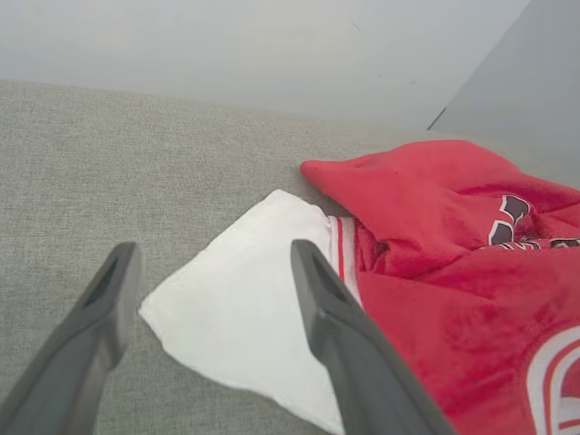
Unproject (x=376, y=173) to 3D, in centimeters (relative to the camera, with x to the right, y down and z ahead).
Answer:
(6.0, -3.1, 28.1)

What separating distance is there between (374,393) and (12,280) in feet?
0.647

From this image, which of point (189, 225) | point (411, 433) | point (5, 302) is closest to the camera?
point (411, 433)

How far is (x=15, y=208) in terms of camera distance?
20.7cm

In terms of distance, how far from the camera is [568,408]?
0.862 ft

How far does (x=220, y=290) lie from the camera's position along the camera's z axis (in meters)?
0.220

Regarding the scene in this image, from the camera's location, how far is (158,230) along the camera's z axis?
23.1cm

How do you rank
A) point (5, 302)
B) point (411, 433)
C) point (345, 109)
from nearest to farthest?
point (411, 433) < point (5, 302) < point (345, 109)

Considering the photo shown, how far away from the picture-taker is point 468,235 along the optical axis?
26.8cm

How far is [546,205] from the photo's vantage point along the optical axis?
0.343 m

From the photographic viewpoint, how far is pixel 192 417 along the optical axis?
0.180 metres

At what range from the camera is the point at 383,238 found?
25.6 cm

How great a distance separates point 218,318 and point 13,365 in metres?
0.103

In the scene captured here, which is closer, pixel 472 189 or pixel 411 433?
pixel 411 433

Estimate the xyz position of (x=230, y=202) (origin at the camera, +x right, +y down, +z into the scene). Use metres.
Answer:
(-0.042, -0.010, 0.265)

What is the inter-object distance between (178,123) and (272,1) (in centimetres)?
27.6

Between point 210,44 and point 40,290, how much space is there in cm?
41.8

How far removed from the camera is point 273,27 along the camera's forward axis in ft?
1.664

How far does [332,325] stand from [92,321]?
0.160 ft

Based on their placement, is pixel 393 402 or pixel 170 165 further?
pixel 170 165

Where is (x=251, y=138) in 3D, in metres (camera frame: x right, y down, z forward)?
(-0.033, -0.068, 0.322)

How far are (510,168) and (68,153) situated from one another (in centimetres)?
35.1

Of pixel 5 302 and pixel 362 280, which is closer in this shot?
pixel 5 302
